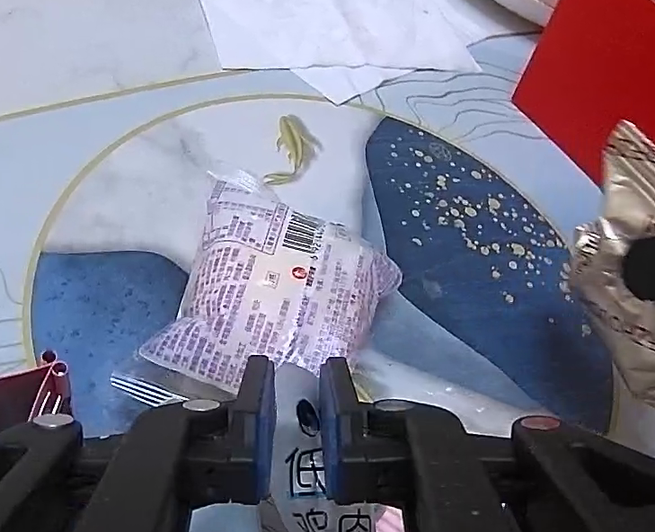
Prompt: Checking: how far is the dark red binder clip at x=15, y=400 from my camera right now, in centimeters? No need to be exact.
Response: 16 cm

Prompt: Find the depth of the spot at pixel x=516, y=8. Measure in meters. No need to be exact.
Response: 0.44 m

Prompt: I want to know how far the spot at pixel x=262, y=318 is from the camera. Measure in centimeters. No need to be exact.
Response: 20 cm

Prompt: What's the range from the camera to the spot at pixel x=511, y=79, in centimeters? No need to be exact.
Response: 41 cm

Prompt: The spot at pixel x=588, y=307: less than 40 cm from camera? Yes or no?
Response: yes

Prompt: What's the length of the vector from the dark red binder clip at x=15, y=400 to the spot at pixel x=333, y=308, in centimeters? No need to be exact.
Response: 10 cm

